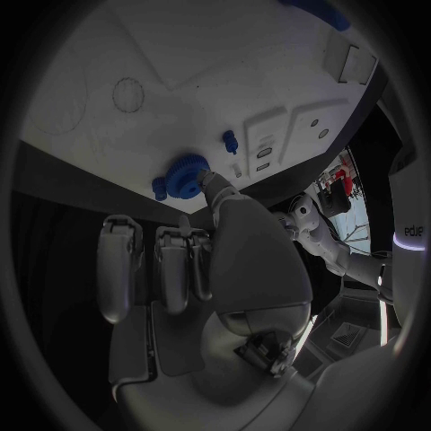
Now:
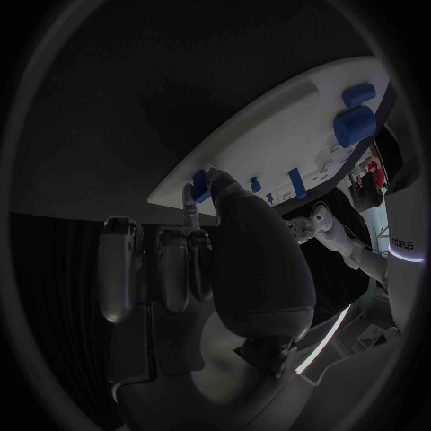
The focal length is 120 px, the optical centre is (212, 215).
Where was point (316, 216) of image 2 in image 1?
[299, 210]
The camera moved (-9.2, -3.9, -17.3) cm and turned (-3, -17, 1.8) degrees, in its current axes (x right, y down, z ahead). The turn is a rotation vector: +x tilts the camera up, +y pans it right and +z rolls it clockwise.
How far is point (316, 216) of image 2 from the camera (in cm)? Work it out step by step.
Match in image 1: (299, 210)
Lens distortion: too large to triangulate
Estimated depth ≈ 38.6 cm
